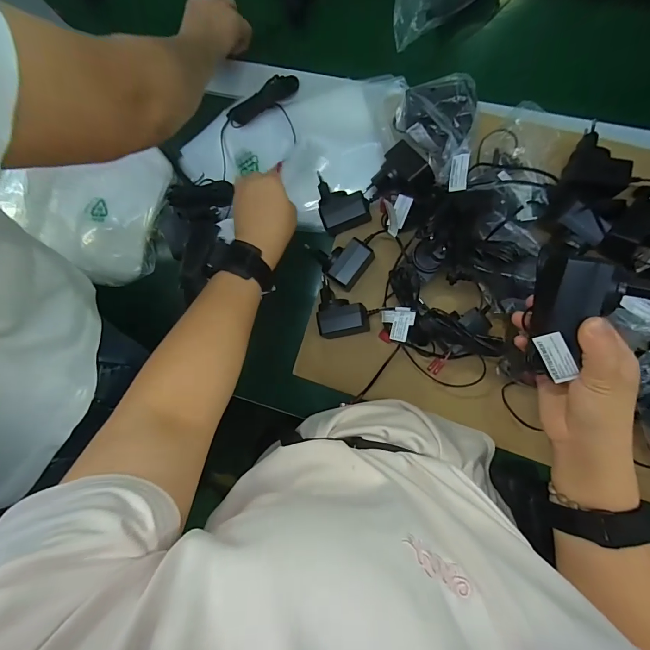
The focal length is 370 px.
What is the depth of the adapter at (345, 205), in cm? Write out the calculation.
Edge pixels: (318, 174), (370, 220)
Physical span ≈ 8.8 cm
Span in the image = √((370 − 318)² + (220 − 174)²) = 69 px
Depth = focal length × physical span ÷ span in the image = 370 × 8.8 ÷ 69 = 47.2 cm
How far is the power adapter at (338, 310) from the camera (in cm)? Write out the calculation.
Edge pixels: (325, 275), (325, 338)
Physical span ≈ 8.0 cm
Span in the image = 338 − 275 = 63 px
Depth = focal length × physical span ÷ span in the image = 370 × 8.0 ÷ 63 = 47.0 cm
